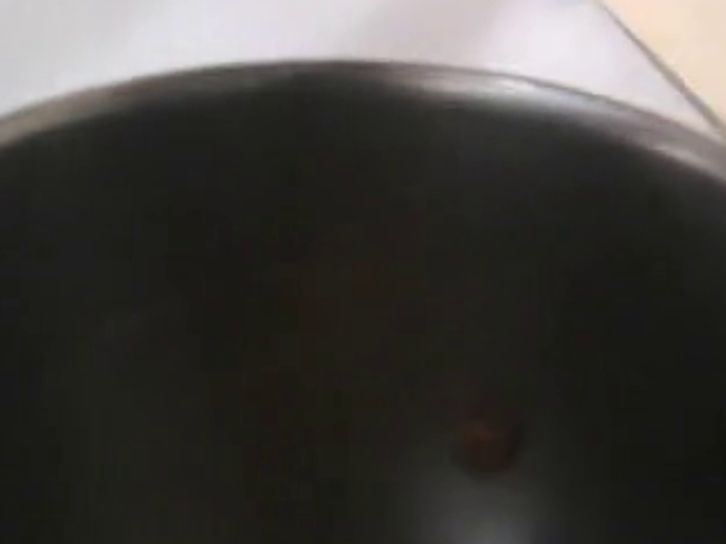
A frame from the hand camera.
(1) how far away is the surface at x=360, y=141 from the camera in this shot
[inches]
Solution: About 4.6in.
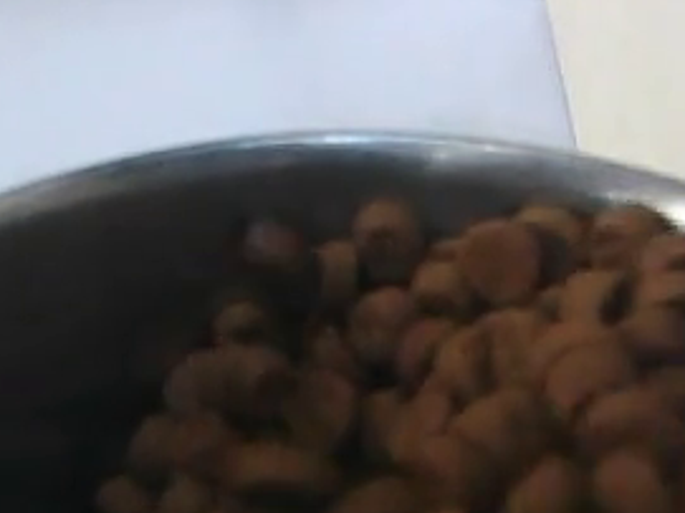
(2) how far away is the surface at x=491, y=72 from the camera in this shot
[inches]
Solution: About 19.7in.
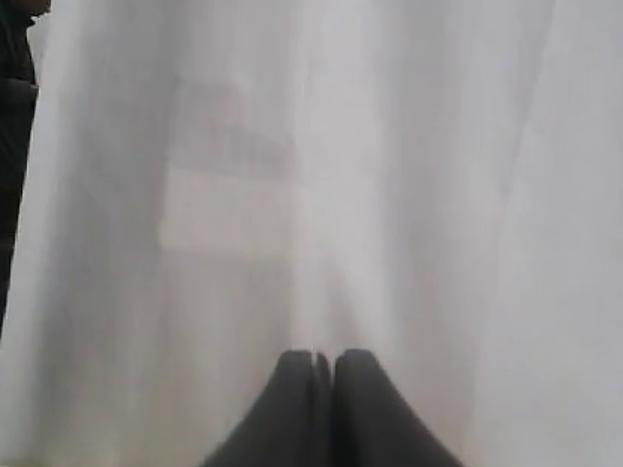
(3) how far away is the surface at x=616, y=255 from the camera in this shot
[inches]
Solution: About 25.6in.
